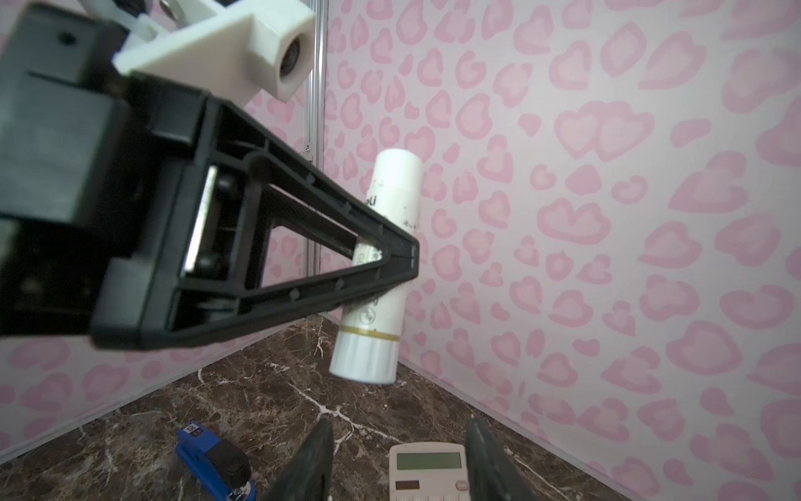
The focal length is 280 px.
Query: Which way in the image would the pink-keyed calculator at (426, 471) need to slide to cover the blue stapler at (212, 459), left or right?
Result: Left
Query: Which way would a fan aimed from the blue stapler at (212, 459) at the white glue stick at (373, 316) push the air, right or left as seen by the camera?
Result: Right
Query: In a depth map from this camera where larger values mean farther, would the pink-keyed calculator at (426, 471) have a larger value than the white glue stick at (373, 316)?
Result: Yes
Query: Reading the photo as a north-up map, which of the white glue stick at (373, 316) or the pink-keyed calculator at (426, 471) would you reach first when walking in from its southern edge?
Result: The pink-keyed calculator
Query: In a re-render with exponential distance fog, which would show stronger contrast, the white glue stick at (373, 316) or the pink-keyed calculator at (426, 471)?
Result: The white glue stick
